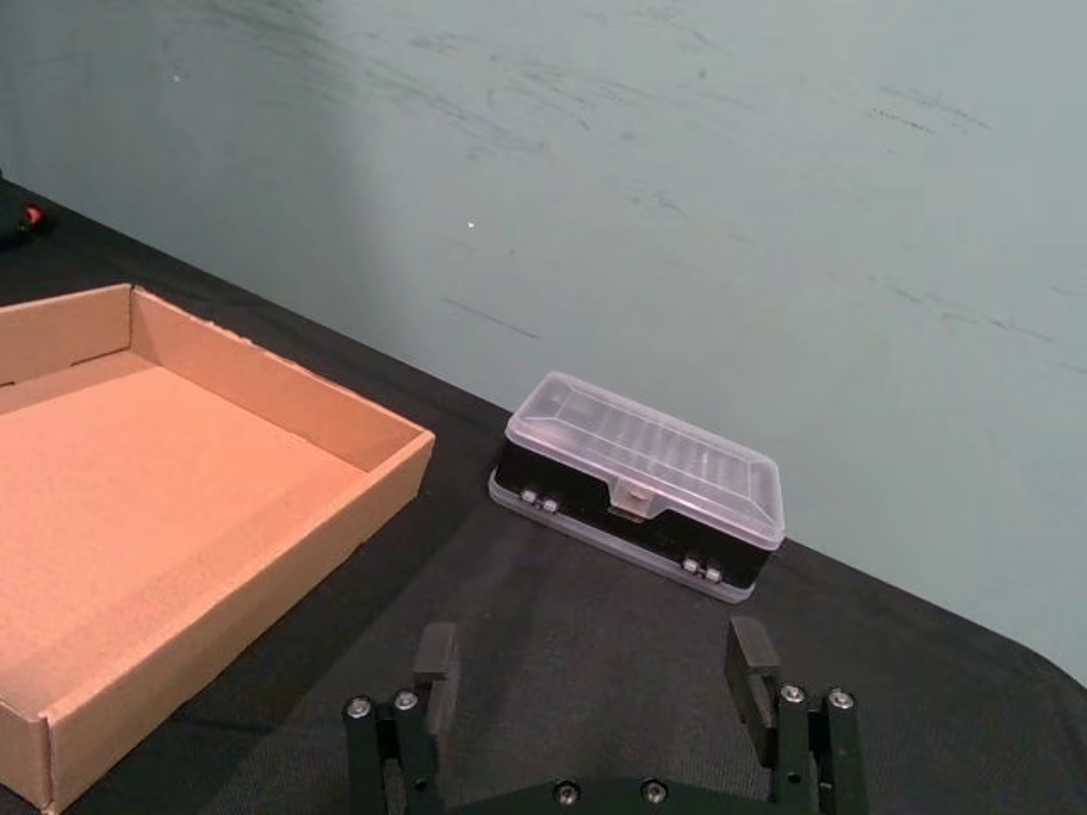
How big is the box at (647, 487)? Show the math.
Physical size ≈ 15.5 cm
Endpoints: (506, 429), (780, 543)
Size in the image = √((780 − 506)² + (543 − 429)²) = 297 px
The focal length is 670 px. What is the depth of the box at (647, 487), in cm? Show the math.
Depth = focal length × physical size ÷ size in the image = 670 × 15.5 ÷ 297 = 35.0 cm
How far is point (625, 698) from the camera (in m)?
0.282
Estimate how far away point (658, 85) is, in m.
0.601
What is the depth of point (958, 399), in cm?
60.7
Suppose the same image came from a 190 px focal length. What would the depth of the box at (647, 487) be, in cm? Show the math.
Depth = focal length × physical size ÷ size in the image = 190 × 15.5 ÷ 297 = 9.9 cm
